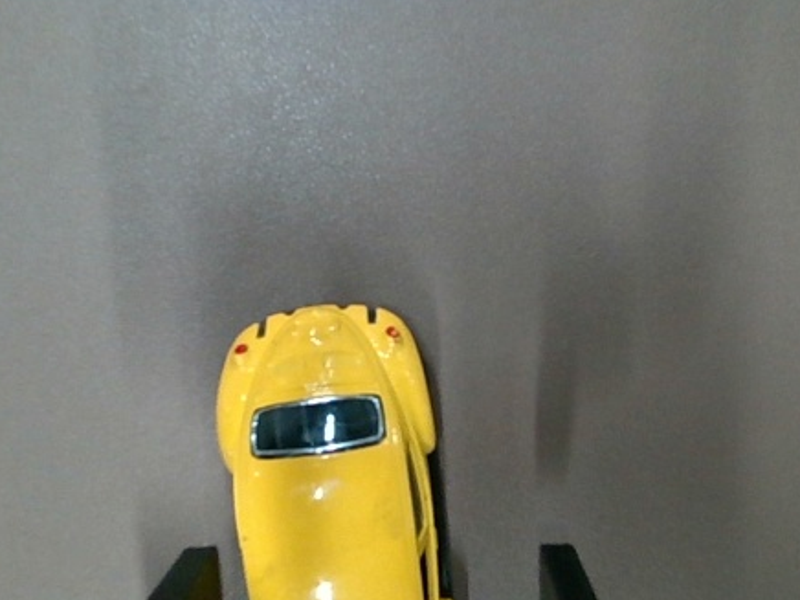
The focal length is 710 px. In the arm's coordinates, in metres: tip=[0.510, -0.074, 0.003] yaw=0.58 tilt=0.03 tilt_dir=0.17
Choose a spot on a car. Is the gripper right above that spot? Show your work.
Car: pixel (323, 406)
Spot straight below the gripper: (381, 567)
Offset right in the image ≈ -0.011 m
Offset up in the image ≈ 0.042 m
Image right, in the arm's axes = (cos(yaw), sin(yaw)) = (cos(0.58), sin(0.58)) = (0.836, 0.548)
Image up, in the arm's axes = (-sin(yaw), cos(yaw)) = (-0.548, 0.836)
Move = offset right × image right + offset up × image up = -0.011 × (0.836, 0.548) + 0.042 × (-0.548, 0.836) = (-0.032, 0.029) m
Goal = tip + move = (0.510, -0.074) + (-0.032, 0.029) = (0.478, -0.045) m
Length of the move = √((-0.032)² + 0.029²) = 0.043 m
Lined up (within 0.02 m)? 0.043 ≥ 0.02, so no
